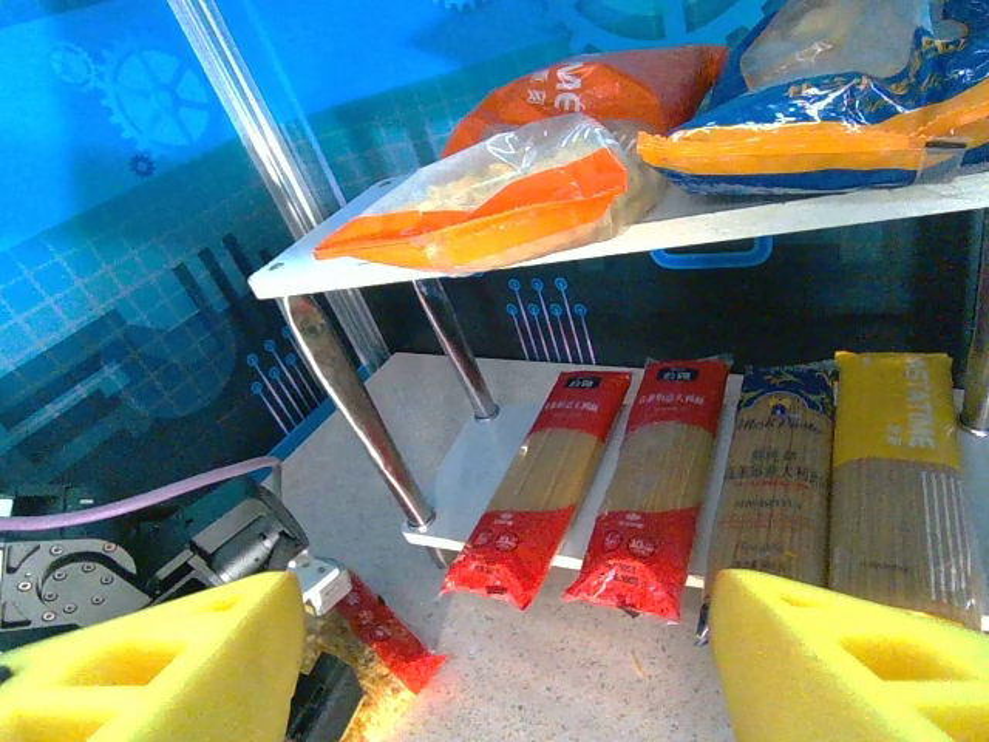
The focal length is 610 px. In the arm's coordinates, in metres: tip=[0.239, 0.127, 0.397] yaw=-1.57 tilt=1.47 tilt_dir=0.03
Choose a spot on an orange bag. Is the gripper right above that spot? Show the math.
Orange bag: pixel (550, 186)
Going straight down, the gripper lands: below the picture
Error right in the picture ≈ 0.024 m
Error up in the picture ≈ 0.202 m
Picture right, in the arm's axes = (cos(yaw), sin(yaw)) = (cos(-1.57), sin(-1.57)) = (0.001, -1.000)
Picture up, in the arm's axes = (-sin(yaw), cos(yaw)) = (1.000, 0.001)
Move = error right · picture right + error up · picture up = 0.024 · (0.001, -1.000) + 0.202 · (1.000, 0.001) = (0.202, -0.024) m
Goal = tip + move = (0.239, 0.127) + (0.202, -0.024) = (0.441, 0.103) m
Length of the move = √(0.202² + (-0.024)²) = 0.203 m
Lined up (within 0.02 m)? 0.203 ≥ 0.02, so no
